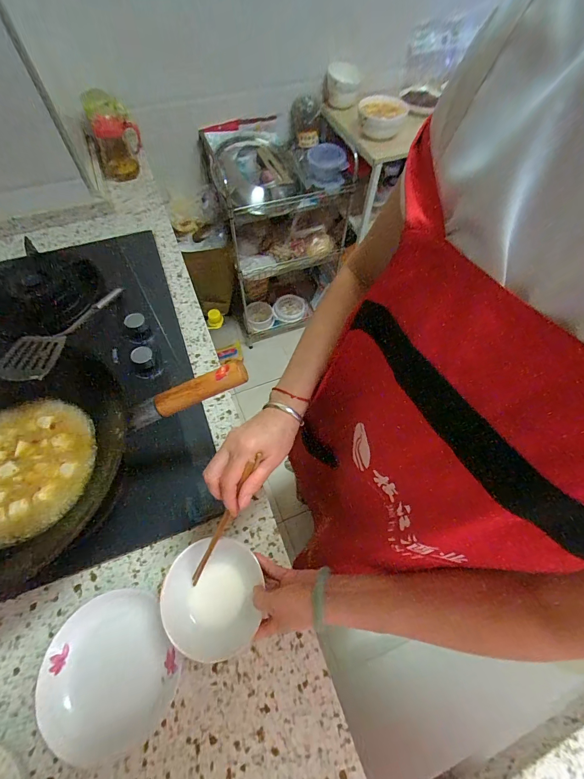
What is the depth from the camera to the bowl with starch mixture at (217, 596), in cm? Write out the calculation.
Edges: (208, 538), (208, 664)
True size across the view ≈ 17.4 cm
Size in the image = 664 - 538 = 126 px
Focal length ≈ 330 px
Distance from the camera = focal length · true size / size in the image = 330 · 17.4 / 126 = 45.6 cm
